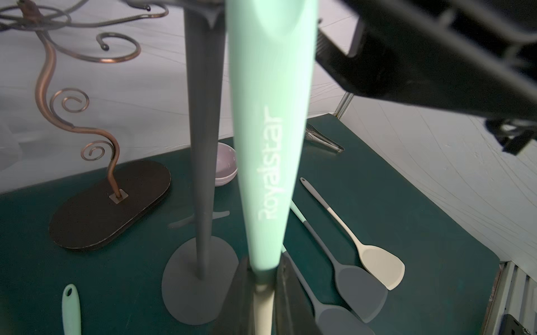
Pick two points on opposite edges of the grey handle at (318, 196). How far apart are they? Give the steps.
Physical size: about 11.2 cm
Edges: (300, 178), (328, 207)
Apparent size = sqrt((328 - 300)^2 + (207 - 178)^2) = 40 px
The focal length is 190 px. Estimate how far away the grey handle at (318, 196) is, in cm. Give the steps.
Depth = focal length * physical size / apparent size = 190 * 11.2 / 40 = 53.2 cm
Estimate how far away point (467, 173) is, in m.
0.60
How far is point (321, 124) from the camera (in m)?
0.80
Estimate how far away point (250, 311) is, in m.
0.07
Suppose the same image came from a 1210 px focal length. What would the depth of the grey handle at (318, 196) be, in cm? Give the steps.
Depth = focal length * physical size / apparent size = 1210 * 11.2 / 40 = 338.8 cm
